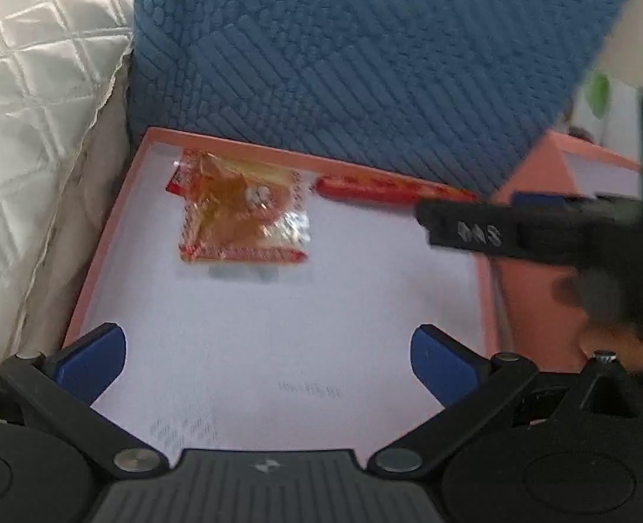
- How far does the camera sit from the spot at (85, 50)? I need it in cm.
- 24 cm
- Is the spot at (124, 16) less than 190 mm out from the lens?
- no
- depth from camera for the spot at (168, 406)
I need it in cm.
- 28 cm
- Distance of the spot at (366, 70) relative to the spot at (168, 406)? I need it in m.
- 0.28 m
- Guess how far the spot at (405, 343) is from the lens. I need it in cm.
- 35 cm
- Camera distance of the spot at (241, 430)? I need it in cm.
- 29 cm
